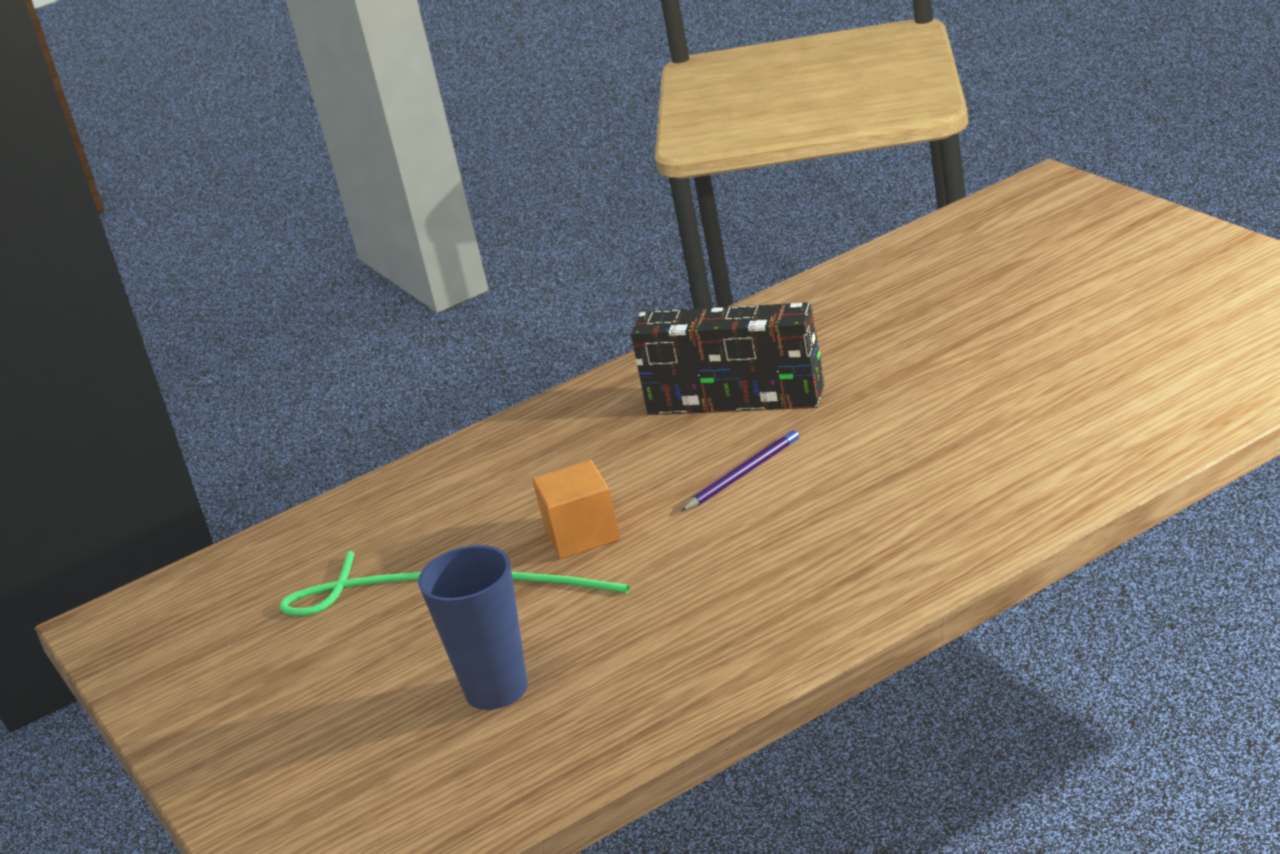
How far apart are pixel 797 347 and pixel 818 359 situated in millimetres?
47

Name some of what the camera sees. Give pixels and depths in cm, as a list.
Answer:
- cup [477, 622]: 148.8 cm

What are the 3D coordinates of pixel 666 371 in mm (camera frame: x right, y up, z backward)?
(24, 51, -1849)

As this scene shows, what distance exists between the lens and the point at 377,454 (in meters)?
3.212

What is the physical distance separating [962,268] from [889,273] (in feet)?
0.240

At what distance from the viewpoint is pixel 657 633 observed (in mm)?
1584

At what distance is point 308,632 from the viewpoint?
1.674 meters

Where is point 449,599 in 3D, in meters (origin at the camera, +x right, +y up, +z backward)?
(-0.139, -0.126, -1.476)

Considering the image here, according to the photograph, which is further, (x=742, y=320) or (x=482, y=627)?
(x=742, y=320)

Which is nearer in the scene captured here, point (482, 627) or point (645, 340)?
point (482, 627)

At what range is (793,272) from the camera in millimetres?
3494

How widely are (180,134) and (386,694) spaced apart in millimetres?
3335

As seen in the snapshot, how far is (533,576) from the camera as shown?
1.674 m

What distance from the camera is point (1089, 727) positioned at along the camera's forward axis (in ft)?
7.705

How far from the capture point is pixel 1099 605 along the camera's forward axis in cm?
254.1

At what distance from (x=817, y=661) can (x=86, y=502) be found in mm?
1447

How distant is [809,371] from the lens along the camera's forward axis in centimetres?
181.6

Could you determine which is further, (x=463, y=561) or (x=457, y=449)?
(x=457, y=449)
